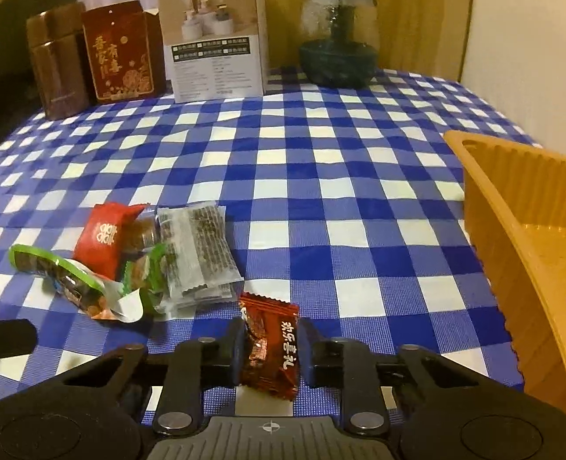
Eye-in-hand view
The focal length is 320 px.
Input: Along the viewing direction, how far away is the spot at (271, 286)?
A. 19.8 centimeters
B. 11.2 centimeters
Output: A
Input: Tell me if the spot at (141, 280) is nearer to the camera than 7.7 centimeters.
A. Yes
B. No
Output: B
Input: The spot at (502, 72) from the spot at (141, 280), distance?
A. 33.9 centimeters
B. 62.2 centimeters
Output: B
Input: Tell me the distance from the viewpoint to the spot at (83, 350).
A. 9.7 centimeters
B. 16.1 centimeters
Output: B
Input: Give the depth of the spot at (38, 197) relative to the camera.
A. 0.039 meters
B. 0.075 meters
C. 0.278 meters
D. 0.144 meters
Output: C
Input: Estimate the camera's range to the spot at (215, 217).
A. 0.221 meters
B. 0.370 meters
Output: A
